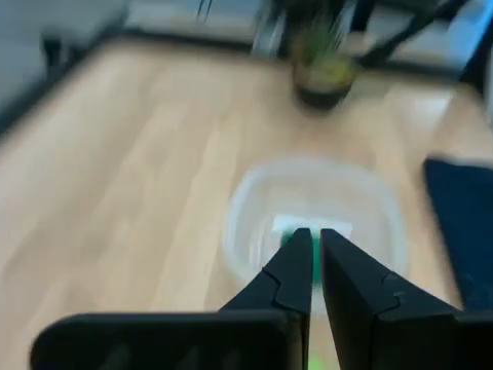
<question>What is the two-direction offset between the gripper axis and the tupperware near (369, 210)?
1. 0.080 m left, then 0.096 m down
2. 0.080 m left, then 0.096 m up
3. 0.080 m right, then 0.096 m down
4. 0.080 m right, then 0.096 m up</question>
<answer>3</answer>
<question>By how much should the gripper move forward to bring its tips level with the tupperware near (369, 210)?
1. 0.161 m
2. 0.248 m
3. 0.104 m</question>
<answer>2</answer>
